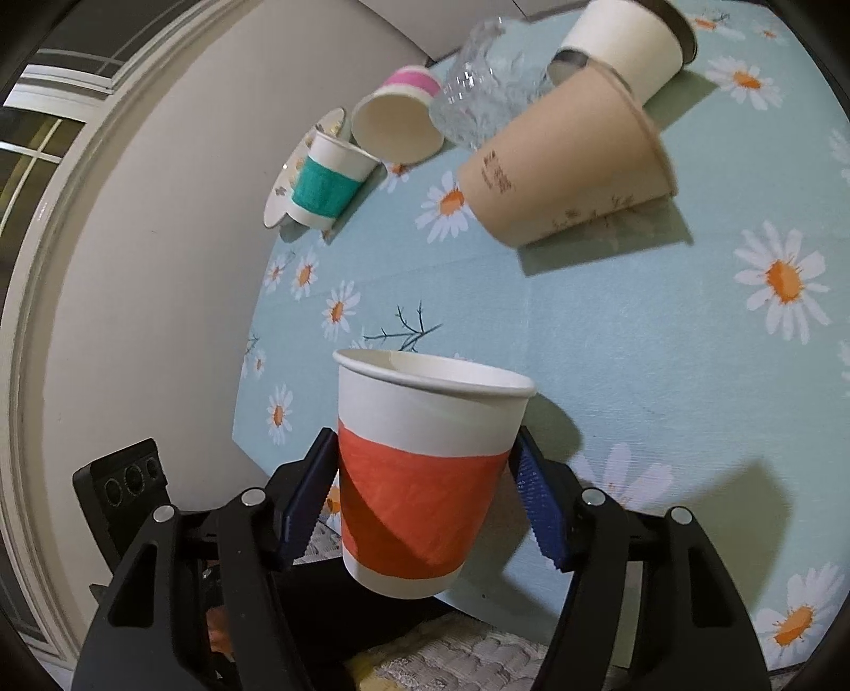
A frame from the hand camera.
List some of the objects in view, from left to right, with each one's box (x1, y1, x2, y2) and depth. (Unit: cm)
1. white plate: [264, 107, 351, 229], 35.7 cm
2. green and white cup: [287, 132, 380, 231], 26.0 cm
3. pink and white cup: [352, 65, 444, 164], 21.1 cm
4. brown paper cup: [458, 62, 677, 247], 9.1 cm

